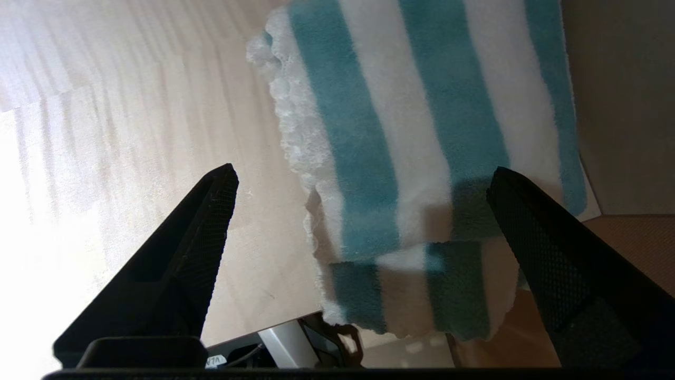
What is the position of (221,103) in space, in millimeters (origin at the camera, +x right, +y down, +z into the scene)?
(-81, -62, 239)

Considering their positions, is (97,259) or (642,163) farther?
(97,259)

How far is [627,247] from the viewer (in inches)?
9.75

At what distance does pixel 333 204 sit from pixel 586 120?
7.03 inches

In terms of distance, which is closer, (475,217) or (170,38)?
(475,217)

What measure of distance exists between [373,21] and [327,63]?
3.1cm

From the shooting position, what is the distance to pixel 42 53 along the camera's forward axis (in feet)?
0.802

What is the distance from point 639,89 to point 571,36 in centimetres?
5.3

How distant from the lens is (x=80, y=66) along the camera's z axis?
24.3 centimetres

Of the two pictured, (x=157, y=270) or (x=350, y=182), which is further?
(x=350, y=182)

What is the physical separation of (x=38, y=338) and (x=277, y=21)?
0.844ft

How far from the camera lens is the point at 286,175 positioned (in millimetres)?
233

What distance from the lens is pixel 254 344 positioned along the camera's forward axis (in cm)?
22.4

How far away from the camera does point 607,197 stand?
22.3cm

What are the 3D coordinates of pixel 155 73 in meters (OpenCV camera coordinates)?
(-0.130, -0.085, 0.242)

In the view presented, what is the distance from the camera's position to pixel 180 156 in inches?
9.30

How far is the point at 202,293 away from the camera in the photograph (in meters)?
0.089
